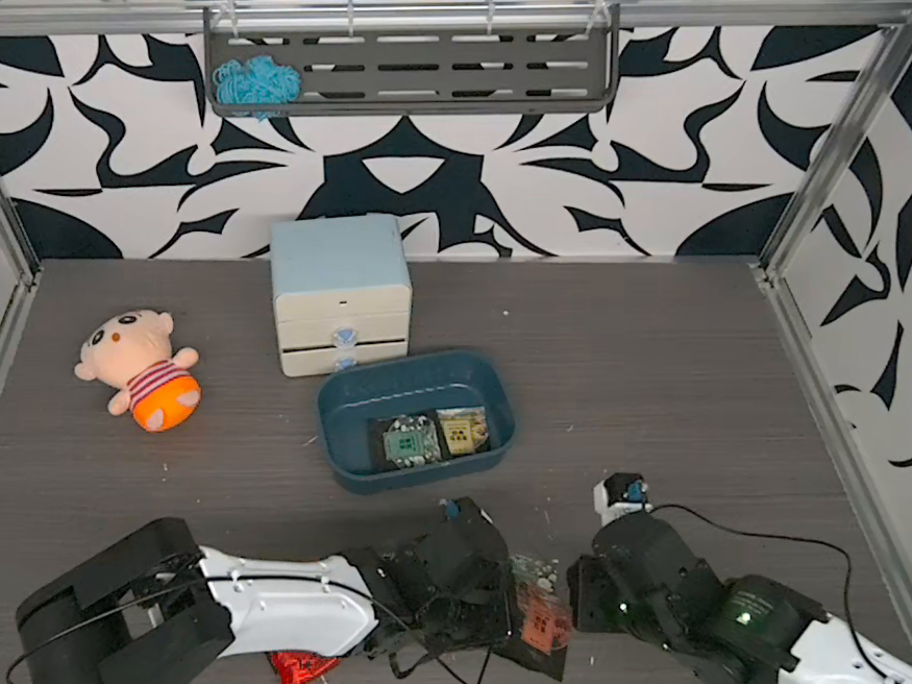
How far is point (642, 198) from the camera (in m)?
1.180
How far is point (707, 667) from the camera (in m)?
0.582
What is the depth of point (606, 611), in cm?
72.8
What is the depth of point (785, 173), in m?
1.144
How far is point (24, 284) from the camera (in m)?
1.256
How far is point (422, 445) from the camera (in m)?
1.006
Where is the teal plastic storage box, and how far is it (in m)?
(432, 413), 1.042 m
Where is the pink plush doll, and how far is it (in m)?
(134, 353), 1.020 m
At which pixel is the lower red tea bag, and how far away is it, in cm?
(292, 668), 82.6 cm
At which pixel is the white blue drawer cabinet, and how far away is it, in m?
(343, 285), 0.986 m
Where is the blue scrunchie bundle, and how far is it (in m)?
(263, 78), 0.925 m
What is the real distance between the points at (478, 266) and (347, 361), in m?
0.320
